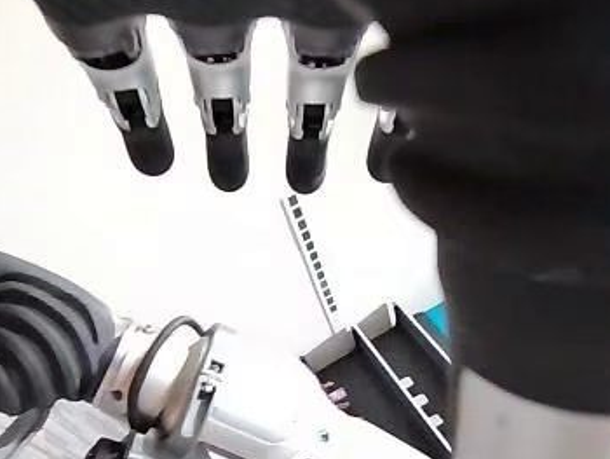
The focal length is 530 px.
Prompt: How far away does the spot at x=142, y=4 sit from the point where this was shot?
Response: The depth is 7.0 cm.

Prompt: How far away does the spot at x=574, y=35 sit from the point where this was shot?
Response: The depth is 6.6 cm.

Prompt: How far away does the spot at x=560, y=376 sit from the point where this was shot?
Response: The depth is 10.5 cm.

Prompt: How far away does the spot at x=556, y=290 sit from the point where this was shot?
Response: The depth is 9.4 cm.

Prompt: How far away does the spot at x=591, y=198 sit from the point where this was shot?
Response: The depth is 7.8 cm.

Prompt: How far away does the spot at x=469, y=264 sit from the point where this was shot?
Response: The depth is 9.8 cm.

